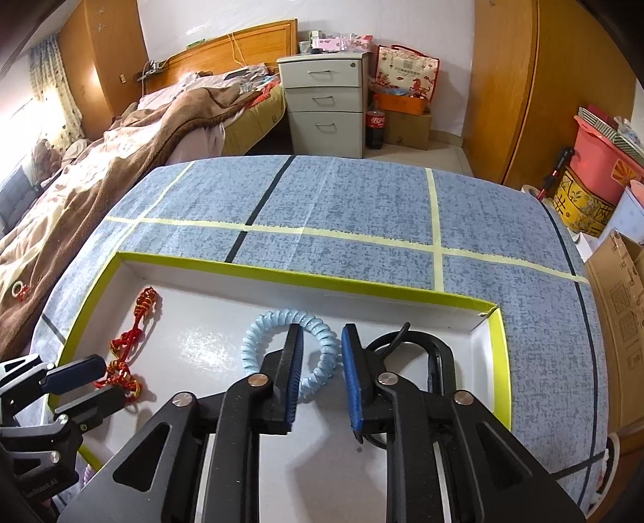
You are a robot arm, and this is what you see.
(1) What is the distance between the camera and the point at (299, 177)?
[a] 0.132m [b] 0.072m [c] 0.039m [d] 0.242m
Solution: [d] 0.242m
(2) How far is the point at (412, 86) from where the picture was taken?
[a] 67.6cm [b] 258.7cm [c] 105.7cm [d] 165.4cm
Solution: [c] 105.7cm
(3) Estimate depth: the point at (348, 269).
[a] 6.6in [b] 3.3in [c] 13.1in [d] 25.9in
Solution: [a] 6.6in
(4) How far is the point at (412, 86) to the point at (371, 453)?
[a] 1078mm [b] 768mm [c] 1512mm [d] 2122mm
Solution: [c] 1512mm
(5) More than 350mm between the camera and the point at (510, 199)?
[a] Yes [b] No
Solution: [b] No
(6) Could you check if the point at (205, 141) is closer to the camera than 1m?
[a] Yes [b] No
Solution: [a] Yes
